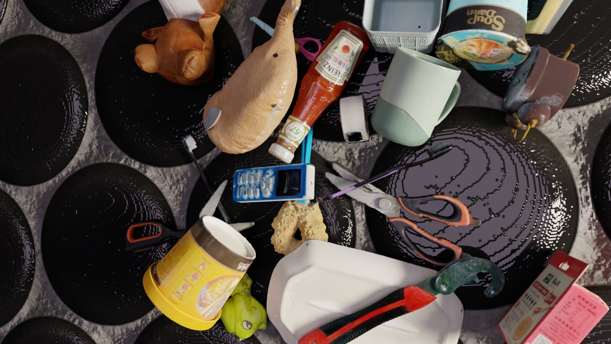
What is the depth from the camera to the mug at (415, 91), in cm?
56.6
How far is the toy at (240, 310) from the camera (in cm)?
65.5
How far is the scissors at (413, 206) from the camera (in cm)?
60.4
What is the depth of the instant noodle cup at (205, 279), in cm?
60.0
